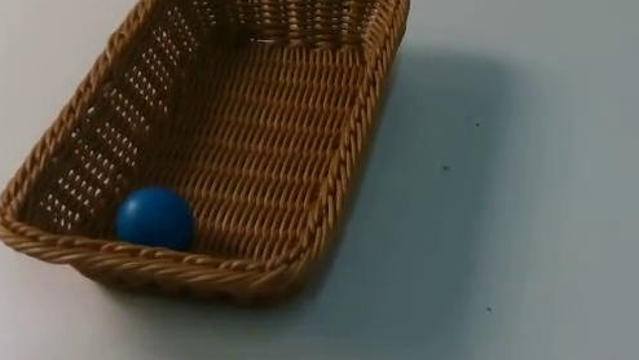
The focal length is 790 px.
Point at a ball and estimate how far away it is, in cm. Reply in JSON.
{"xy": [154, 219], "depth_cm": 47.3}
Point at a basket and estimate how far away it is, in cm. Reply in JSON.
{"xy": [368, 109], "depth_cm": 50.0}
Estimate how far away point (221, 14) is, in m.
0.626
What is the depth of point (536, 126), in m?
0.566
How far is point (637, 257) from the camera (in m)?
0.483
